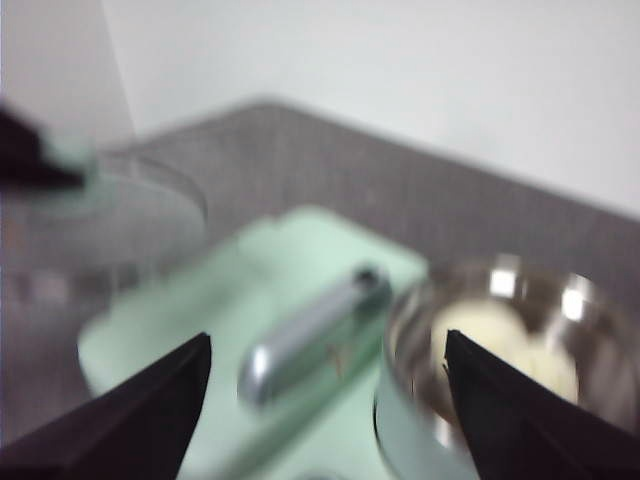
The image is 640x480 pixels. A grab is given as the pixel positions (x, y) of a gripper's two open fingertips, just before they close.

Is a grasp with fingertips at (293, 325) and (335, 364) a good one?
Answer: Yes

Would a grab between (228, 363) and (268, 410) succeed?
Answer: No

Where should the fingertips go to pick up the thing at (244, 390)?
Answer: [[249, 344], [319, 396]]

